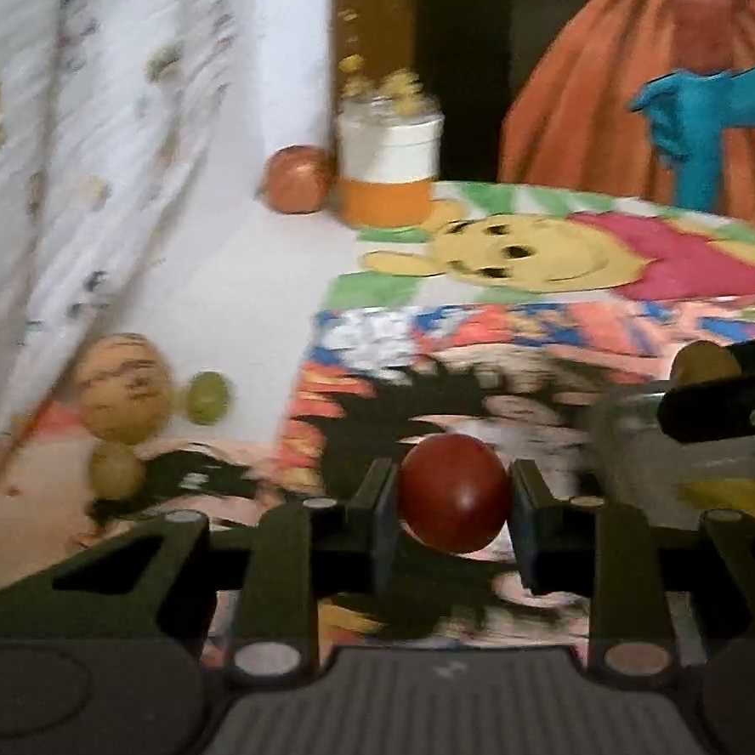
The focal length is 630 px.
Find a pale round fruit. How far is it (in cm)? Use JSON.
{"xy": [122, 380], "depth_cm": 25.8}
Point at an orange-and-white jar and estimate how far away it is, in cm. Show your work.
Location: (387, 150)
Opposite edges: (338, 163), (437, 161)
Size in pixels = sqrt((437 - 338)**2 + (163 - 161)**2) = 99 px
Real size ~ 8.3 cm
Depth = focal length * real size / size in pixels = 630 * 8.3 / 99 = 52.8 cm
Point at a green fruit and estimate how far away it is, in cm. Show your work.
Location: (207, 395)
Opposite edges: (207, 371), (207, 425)
Size in pixels = 425 - 371 = 54 px
Real size ~ 2.7 cm
Depth = focal length * real size / size in pixels = 630 * 2.7 / 54 = 31.5 cm
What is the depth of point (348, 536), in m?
0.10
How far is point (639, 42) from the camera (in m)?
0.72
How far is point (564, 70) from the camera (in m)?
0.74
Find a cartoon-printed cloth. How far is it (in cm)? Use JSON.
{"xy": [0, 23], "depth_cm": 17.5}
